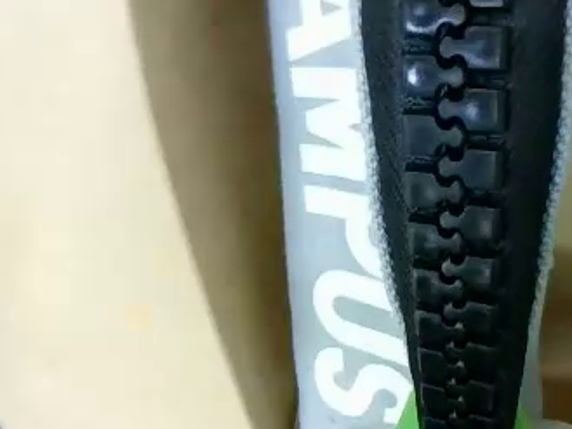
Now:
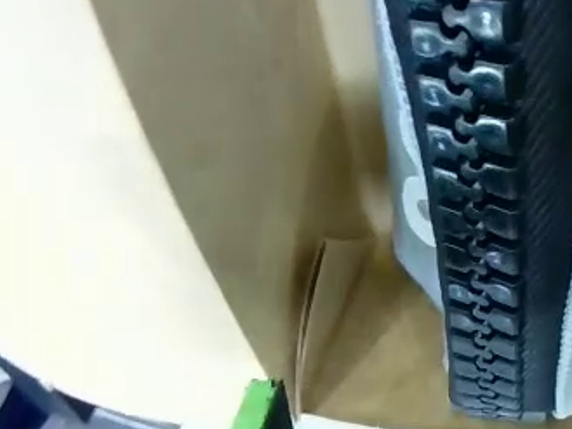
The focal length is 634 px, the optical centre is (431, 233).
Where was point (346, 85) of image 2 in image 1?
hidden
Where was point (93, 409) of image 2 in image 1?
out of view
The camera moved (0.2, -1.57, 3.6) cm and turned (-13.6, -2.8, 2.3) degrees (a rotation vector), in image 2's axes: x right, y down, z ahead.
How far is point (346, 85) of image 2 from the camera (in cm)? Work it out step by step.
Match in image 1: hidden, so can't triangulate
Estimated depth: about 19.3 cm
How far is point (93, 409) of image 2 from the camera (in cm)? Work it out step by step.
Match in image 1: out of view, so can't triangulate
Estimated depth: about 179.4 cm
